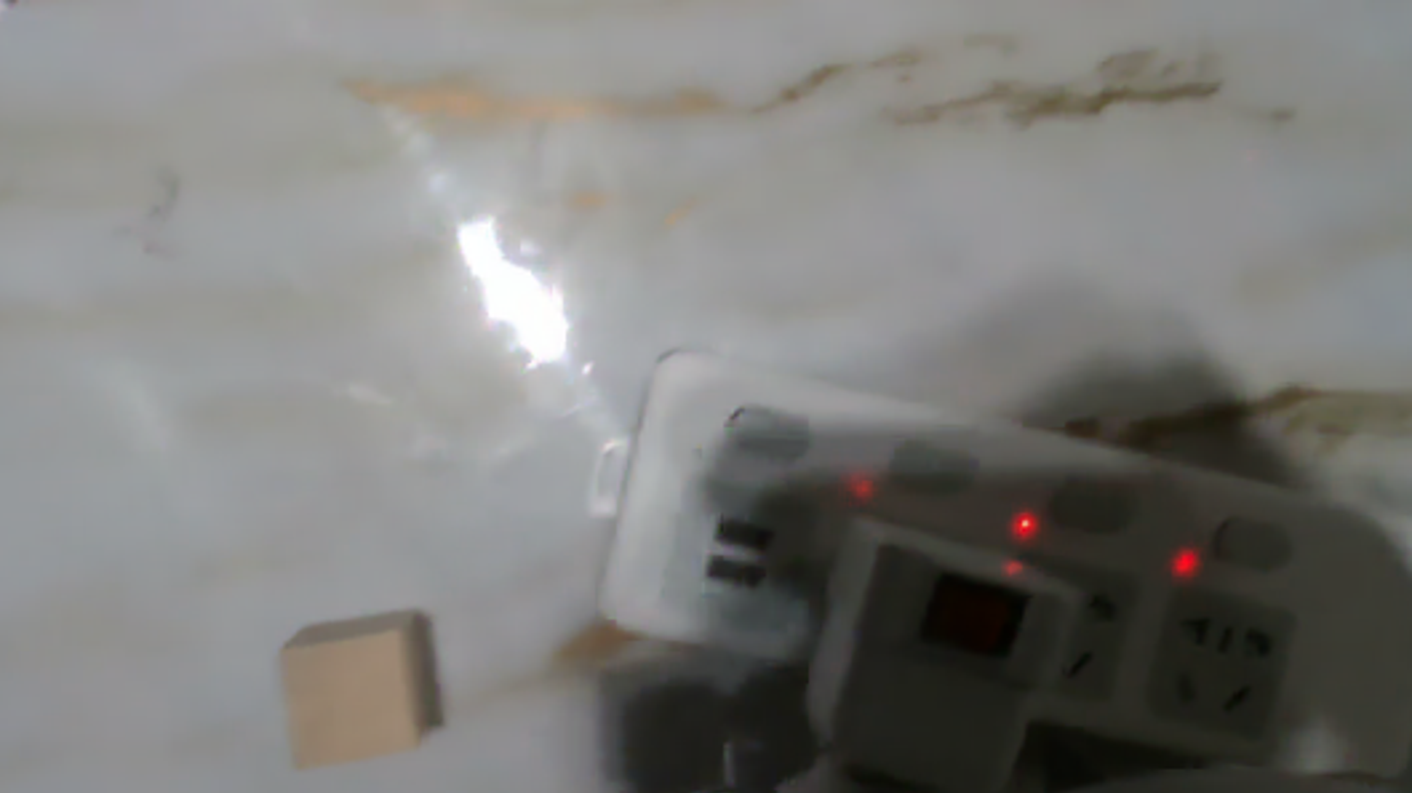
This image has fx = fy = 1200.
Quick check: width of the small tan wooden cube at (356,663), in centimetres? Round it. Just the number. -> 4
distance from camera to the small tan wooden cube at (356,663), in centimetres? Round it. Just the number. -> 29
